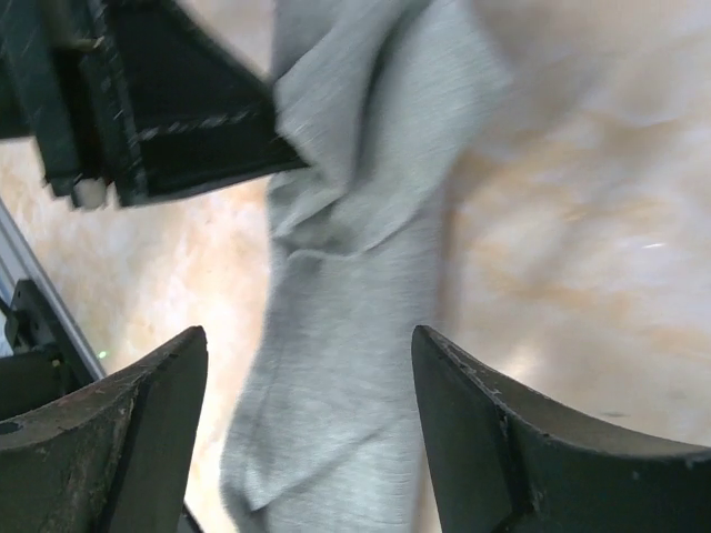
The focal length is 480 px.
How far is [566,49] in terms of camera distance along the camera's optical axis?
0.547 ft

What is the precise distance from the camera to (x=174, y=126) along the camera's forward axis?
0.506ft

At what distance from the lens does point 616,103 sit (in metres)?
0.160

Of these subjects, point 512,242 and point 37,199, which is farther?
point 37,199

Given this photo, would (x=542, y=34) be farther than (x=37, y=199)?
No

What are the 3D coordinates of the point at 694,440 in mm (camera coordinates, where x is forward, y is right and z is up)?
(154, 105, -54)

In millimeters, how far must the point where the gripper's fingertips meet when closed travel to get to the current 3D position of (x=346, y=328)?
58

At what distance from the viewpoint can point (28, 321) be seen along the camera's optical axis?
389 mm

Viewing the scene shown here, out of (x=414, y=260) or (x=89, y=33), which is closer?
(x=89, y=33)

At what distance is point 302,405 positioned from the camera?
21.3cm

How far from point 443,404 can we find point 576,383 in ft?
0.261

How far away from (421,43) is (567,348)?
115 mm

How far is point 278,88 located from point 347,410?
130mm

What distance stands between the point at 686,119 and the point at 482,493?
13.0 centimetres

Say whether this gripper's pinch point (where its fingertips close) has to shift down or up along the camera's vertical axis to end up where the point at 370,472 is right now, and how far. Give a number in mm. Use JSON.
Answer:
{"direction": "down", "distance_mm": 64}

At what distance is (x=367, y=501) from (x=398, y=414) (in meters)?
0.041

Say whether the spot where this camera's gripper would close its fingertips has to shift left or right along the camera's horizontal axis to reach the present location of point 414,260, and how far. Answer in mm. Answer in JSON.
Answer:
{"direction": "right", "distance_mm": 37}

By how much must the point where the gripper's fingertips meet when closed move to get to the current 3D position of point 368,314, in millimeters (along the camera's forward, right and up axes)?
(52, 19, 1)

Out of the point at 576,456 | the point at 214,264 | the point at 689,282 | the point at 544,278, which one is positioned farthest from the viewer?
the point at 214,264

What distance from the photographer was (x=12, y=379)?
0.325m

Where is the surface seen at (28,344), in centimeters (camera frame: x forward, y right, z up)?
(38.5, -27.8, -6.6)

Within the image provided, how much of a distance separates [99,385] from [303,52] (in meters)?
0.159

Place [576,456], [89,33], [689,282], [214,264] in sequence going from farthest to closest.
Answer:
[214,264] → [689,282] → [89,33] → [576,456]

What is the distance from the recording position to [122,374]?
0.100m

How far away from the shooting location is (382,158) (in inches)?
7.02

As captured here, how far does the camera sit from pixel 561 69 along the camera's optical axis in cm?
16.8

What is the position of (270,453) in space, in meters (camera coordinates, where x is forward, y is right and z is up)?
(0.218, -0.040, -0.086)
